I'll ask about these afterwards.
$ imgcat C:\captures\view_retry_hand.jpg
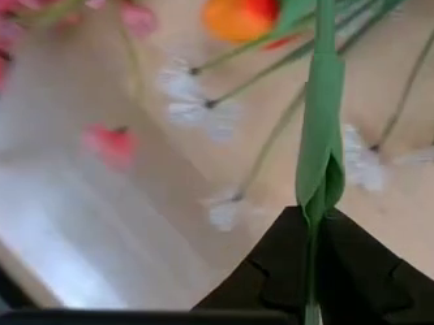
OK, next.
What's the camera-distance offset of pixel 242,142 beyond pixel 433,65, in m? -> 0.061
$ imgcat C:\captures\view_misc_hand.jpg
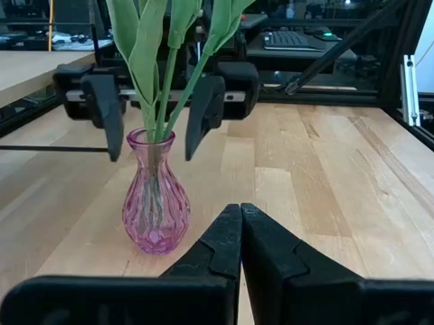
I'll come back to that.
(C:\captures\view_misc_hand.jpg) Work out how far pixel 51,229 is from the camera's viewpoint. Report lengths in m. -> 0.290
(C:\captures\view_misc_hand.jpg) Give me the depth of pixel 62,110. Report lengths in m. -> 0.612
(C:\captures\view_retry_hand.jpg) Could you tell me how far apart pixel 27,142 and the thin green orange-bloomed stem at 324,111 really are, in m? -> 0.270
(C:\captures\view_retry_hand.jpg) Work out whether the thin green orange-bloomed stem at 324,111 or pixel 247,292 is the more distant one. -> thin green orange-bloomed stem at 324,111
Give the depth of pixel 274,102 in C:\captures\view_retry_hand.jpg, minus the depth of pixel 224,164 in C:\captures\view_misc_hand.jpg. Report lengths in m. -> -0.205
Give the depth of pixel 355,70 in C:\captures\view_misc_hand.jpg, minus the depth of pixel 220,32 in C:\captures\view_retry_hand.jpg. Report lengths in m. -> 0.537
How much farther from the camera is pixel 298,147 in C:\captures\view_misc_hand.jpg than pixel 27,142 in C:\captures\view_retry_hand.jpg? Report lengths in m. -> 0.166
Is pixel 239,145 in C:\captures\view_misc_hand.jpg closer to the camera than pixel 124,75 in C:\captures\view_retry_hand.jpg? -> No
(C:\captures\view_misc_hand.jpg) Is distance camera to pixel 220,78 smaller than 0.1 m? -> No
